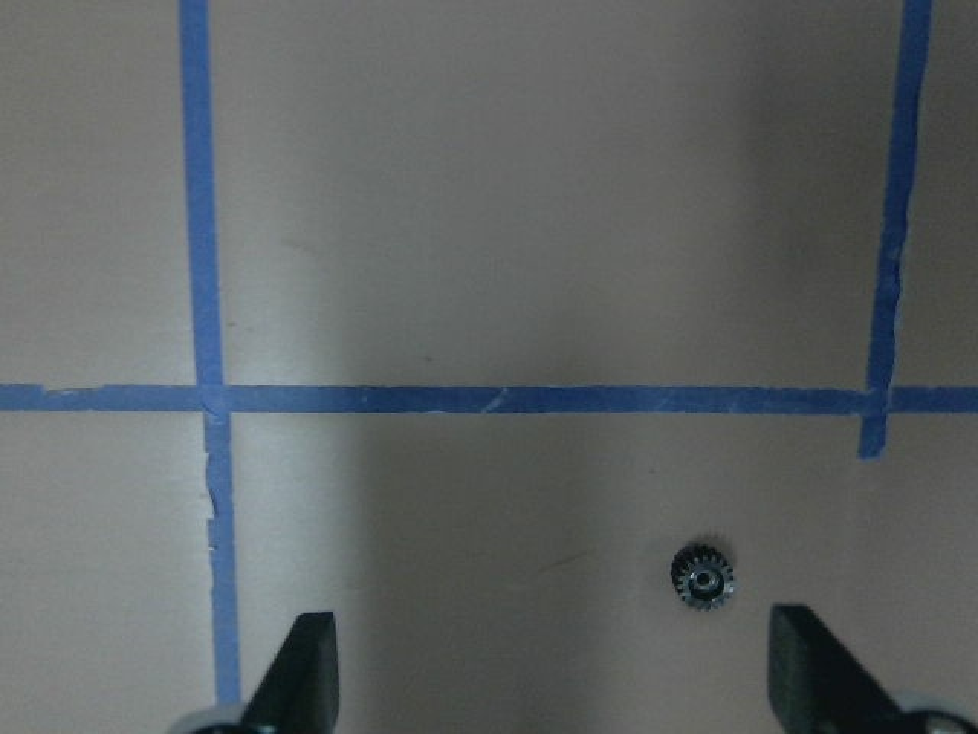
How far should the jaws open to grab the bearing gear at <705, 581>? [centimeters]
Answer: Close to 2.5 centimeters.
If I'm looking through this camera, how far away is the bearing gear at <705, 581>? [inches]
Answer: The camera is 10.5 inches from the bearing gear at <705, 581>.
